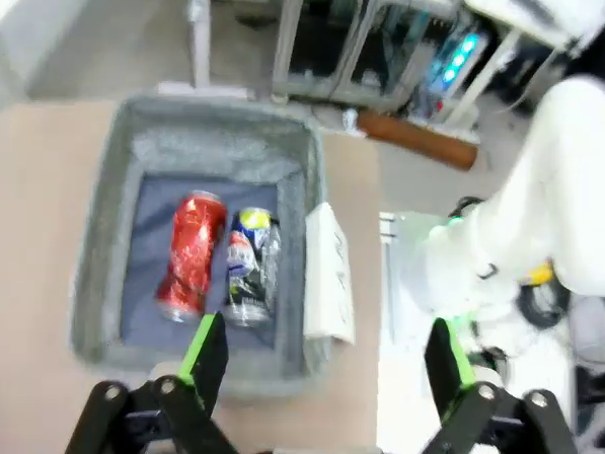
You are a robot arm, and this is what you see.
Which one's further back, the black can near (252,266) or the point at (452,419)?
The black can near (252,266).
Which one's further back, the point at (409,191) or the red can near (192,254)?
The point at (409,191).
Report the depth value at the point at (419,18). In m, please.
1.253 meters.
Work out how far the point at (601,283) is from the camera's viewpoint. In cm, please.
24.8 centimeters.
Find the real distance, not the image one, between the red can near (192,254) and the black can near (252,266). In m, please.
0.062 meters.
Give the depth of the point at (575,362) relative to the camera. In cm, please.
59.4 centimeters.
